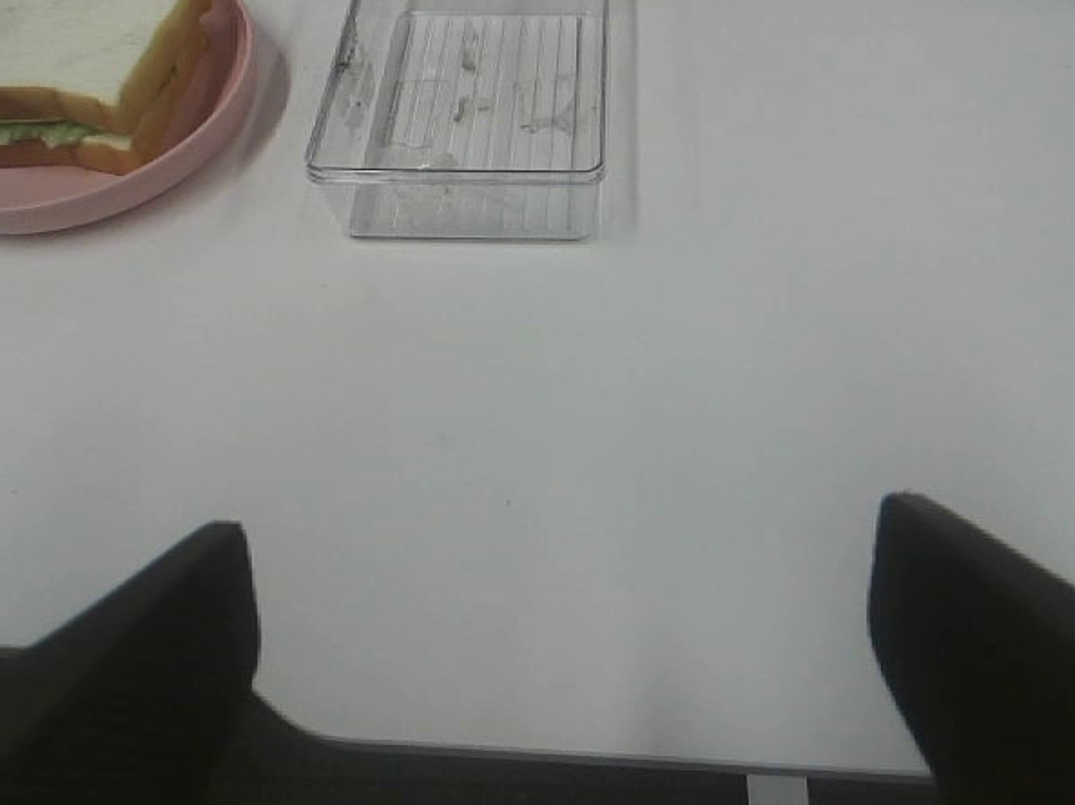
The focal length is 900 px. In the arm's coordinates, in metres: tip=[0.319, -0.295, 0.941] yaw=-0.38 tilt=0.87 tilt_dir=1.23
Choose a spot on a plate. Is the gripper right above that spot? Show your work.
Plate: pixel (9, 198)
Where the gripper would land: (558, 734)
Error right in the picture ≈ -0.267 m
Error up in the picture ≈ 0.246 m
Picture right, in the arm's axes = (cos(yaw), sin(yaw)) = (cos(-0.38), sin(-0.38)) = (0.929, -0.371)
Picture up, in the arm's axes = (-sin(yaw), cos(yaw)) = (0.371, 0.929)
Move = error right × picture right + error up × picture up = -0.267 × (0.929, -0.371) + 0.246 × (0.371, 0.929) = (-0.157, 0.328) m
Target = tip + move = (0.319, -0.295) + (-0.157, 0.328) = (0.162, 0.033) m
Distance to move = √((-0.157)² + 0.328²) = 0.364 m
Lined up (within 0.02 m)? 0.364 ≥ 0.02, so no
